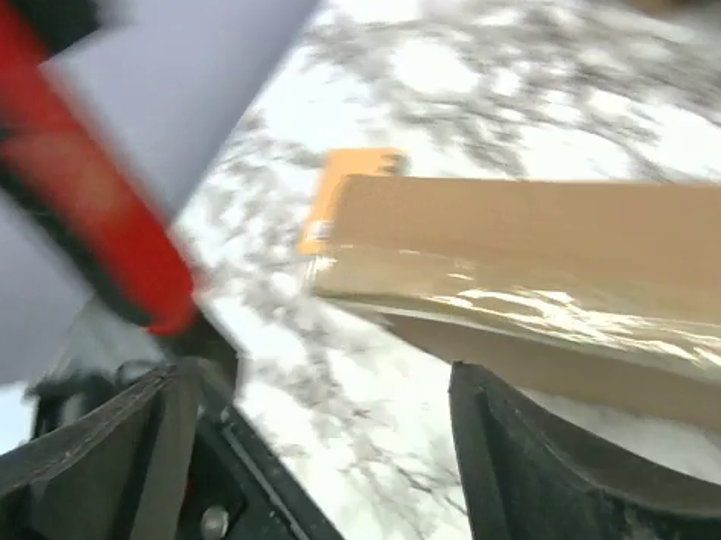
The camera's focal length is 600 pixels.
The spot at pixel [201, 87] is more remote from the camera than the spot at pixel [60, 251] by 22 inches.
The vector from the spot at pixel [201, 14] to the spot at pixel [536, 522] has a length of 28 inches.
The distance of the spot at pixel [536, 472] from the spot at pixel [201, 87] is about 28 inches.
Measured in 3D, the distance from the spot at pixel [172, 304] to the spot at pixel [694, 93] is 15 inches.
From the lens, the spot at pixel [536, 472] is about 3 inches away.
